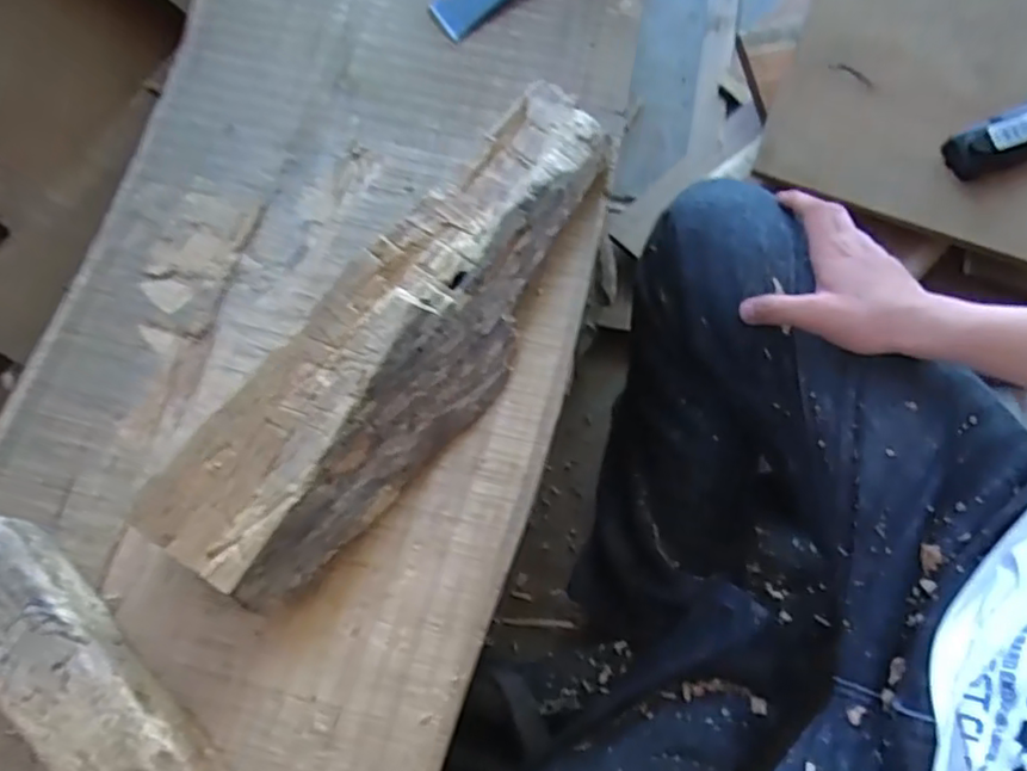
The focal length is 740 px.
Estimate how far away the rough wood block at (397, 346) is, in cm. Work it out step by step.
Endpoints: (606, 137), (182, 565)
Physical size ≈ 35.8 cm
Size in pixels = √((606 - 182)² + (565 - 137)²) = 602 px
Distance from the camera = focal length × physical size / size in pixels = 740 × 35.8 / 602 = 44.0 cm
